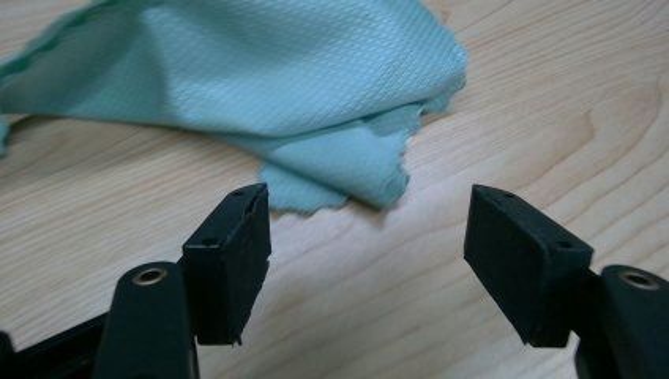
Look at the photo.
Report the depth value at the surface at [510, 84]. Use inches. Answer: 6.9 inches.
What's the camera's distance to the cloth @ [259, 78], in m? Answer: 0.144 meters or so.
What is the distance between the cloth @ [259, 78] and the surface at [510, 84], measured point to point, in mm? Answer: I get 127 millimeters.
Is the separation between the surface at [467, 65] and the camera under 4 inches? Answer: nope
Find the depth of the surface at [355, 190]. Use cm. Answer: 13.4 centimeters or so.
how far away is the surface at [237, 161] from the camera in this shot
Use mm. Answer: Close to 146 millimeters.
